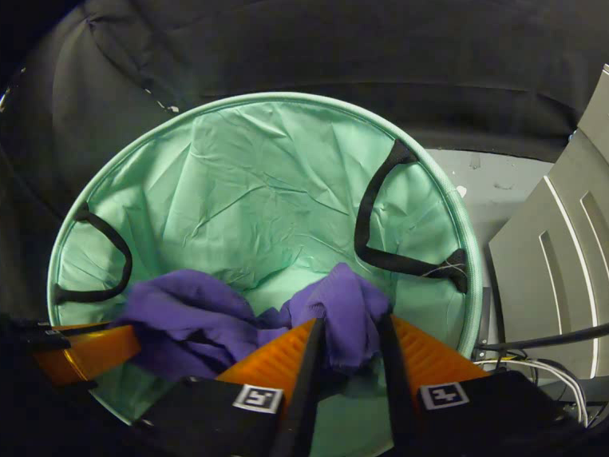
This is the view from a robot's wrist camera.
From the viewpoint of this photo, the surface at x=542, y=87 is 0.426 m away.
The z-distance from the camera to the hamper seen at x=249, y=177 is 0.371 m.
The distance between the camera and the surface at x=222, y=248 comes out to 0.416 m.
